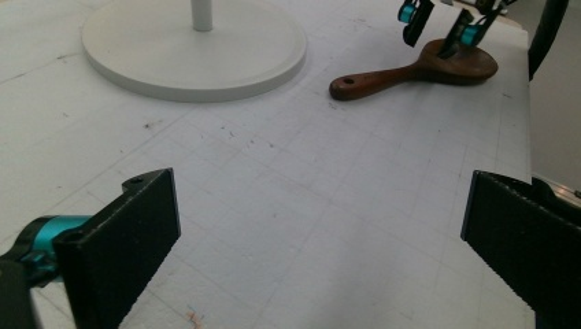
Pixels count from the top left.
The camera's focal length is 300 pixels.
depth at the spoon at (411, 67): 291 millimetres
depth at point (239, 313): 136 millimetres
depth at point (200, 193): 177 millimetres
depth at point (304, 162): 207 millimetres
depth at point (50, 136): 190 millimetres
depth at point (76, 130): 197 millimetres
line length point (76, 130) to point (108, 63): 69 millimetres
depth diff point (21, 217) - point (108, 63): -83 millimetres
